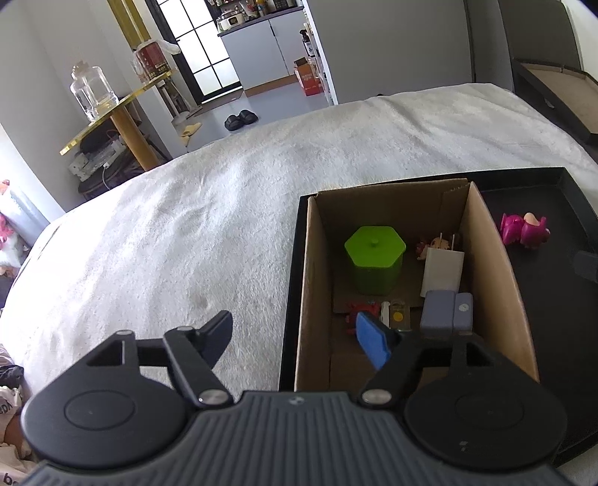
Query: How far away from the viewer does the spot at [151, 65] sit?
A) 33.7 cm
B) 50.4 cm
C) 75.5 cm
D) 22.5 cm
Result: C
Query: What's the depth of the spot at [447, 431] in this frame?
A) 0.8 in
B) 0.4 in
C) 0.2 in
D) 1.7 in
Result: D
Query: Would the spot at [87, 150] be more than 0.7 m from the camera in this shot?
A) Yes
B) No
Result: A
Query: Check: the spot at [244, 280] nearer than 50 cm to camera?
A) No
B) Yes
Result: B
